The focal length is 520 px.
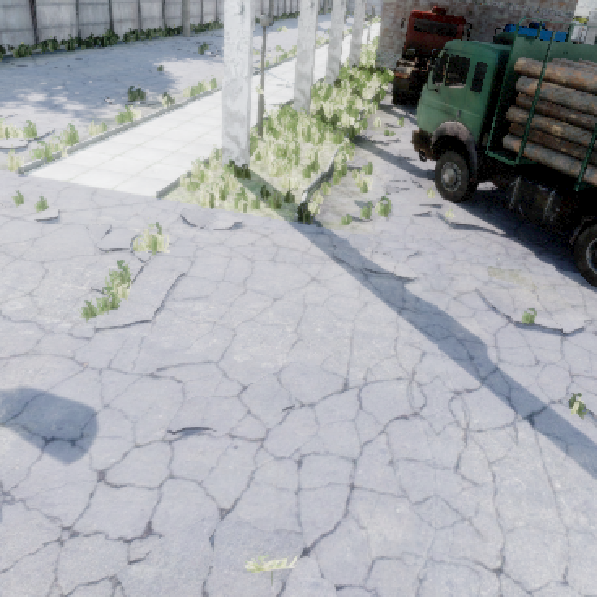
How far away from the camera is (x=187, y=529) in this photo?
197 inches

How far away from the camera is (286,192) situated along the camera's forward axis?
39.7 feet

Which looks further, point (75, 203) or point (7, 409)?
point (75, 203)

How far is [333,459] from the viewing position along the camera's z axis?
5757 millimetres

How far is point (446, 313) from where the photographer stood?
8.23 metres

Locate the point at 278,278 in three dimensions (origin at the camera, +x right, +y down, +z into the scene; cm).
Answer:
(-30, -38, 882)

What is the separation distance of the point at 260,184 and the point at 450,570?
9481mm

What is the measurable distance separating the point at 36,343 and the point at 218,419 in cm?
271

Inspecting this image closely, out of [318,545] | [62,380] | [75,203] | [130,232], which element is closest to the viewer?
[318,545]

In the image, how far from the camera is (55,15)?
80.6ft

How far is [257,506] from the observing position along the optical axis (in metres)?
5.27

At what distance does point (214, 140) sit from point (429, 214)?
6.93 meters

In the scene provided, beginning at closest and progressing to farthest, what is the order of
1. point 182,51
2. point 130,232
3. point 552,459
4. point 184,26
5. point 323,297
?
1. point 552,459
2. point 323,297
3. point 130,232
4. point 182,51
5. point 184,26

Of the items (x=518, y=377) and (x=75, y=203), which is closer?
(x=518, y=377)

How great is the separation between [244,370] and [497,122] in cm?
755

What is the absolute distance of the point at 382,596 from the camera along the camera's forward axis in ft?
15.1

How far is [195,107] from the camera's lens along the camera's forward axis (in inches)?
709

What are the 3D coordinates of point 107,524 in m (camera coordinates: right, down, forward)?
(-1.65, 1.97, 5.09)

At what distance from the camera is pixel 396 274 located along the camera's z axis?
9.07 meters

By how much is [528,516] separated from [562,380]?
97.0 inches

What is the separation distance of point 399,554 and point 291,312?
3.89 metres

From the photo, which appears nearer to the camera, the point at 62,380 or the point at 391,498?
the point at 391,498

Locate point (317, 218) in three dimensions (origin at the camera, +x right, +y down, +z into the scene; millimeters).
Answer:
(439, -1752, 10991)
